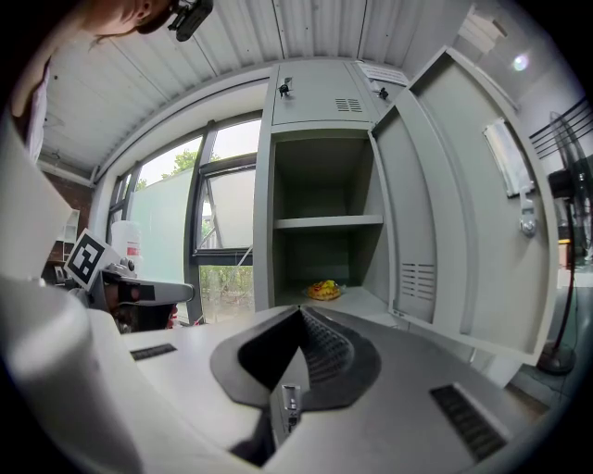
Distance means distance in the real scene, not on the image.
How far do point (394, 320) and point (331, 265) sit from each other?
422 mm

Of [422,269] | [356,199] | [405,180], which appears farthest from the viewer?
[356,199]

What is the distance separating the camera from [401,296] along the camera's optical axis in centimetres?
22.5

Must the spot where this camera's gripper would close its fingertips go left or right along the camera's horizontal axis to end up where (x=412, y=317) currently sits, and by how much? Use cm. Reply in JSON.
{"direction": "right", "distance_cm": 20.3}

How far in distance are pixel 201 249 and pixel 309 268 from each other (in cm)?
95.6

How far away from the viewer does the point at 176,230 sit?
110.3 cm

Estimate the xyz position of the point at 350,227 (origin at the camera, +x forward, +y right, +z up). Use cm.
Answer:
(37.7, 14.3, 2.7)

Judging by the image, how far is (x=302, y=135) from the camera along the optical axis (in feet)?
1.00

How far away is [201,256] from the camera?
103.1 cm

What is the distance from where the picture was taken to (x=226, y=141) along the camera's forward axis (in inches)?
48.54

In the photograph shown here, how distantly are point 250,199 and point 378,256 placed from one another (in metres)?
1.09

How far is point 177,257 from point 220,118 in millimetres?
1570

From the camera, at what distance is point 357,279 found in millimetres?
514

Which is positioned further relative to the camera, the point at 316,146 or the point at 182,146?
the point at 182,146

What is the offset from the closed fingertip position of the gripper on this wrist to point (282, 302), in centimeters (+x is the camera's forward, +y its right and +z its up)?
(24.3, -3.9, -12.1)

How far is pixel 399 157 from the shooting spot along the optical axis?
219 millimetres

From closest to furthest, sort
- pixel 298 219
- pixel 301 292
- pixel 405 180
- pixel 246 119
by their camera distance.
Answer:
pixel 405 180
pixel 298 219
pixel 301 292
pixel 246 119

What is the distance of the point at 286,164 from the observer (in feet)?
1.54

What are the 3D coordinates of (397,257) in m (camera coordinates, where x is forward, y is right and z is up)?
(0.241, 0.194, -0.042)

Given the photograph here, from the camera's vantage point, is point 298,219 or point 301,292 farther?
point 301,292

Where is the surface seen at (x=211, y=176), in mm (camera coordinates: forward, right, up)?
(1161, -849, 585)

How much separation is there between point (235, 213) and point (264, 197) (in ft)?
3.28

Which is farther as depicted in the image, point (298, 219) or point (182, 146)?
point (182, 146)

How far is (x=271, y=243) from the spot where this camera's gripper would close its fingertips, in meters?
0.19

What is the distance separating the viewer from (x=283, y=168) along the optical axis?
0.50 metres

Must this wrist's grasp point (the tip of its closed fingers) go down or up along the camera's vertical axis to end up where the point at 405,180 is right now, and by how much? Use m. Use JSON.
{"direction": "up", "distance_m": 0.158}

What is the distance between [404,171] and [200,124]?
6.792 feet
